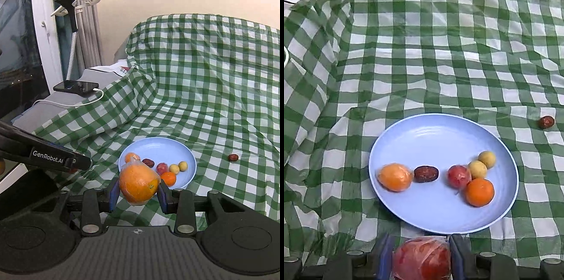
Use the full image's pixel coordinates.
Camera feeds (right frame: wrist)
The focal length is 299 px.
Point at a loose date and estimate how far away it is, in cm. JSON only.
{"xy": [545, 122], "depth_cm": 48.4}
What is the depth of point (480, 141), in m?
0.441
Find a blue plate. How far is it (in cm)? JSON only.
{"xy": [426, 137], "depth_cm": 44.0}
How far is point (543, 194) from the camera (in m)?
0.403
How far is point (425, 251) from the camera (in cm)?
13.7
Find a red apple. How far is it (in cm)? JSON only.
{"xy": [422, 270], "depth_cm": 13.2}
